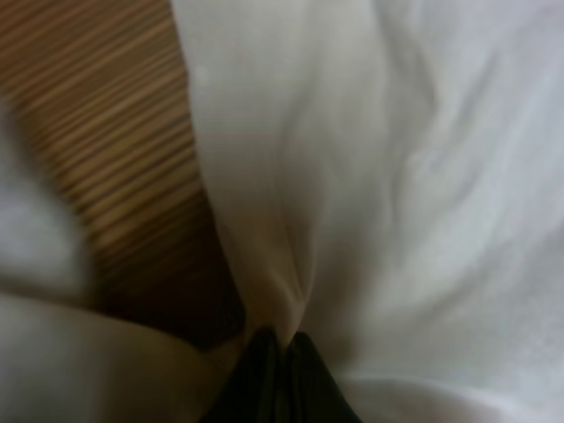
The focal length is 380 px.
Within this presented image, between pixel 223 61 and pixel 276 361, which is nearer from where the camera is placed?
pixel 276 361

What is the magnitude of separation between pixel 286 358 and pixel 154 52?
3.61 inches

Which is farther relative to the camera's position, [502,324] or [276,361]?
[502,324]

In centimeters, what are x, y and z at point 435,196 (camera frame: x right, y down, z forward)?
(4.2, -0.4, 10.3)

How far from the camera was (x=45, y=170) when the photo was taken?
111 millimetres

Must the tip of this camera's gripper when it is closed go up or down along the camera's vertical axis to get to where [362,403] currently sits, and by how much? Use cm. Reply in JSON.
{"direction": "down", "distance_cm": 2.0}

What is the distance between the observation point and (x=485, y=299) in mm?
104

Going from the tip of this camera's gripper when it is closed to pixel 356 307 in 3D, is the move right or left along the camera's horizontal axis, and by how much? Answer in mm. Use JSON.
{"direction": "right", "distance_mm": 21}

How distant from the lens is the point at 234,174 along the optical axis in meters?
0.108

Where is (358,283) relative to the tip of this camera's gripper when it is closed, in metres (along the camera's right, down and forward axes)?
(0.021, -0.014, 0.009)

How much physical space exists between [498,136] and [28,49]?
0.450 ft

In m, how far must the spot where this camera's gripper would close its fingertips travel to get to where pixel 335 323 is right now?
0.018

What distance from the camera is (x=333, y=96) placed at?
10.5 centimetres

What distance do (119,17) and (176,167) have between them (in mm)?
47

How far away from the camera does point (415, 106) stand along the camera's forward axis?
104mm

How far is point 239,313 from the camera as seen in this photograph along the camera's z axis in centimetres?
10.8

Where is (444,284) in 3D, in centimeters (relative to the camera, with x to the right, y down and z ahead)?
(4.5, 2.0, 10.4)

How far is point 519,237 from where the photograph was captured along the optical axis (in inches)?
4.09

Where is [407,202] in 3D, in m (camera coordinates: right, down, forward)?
(0.034, -0.002, 0.103)

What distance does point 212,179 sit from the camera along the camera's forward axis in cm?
10.9

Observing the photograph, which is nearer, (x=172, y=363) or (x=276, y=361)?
(x=276, y=361)

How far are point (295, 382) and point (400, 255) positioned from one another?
0.167 ft

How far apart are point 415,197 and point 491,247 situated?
0.083 ft

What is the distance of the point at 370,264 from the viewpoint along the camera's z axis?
104 mm

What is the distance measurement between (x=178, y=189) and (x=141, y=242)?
0.019 m
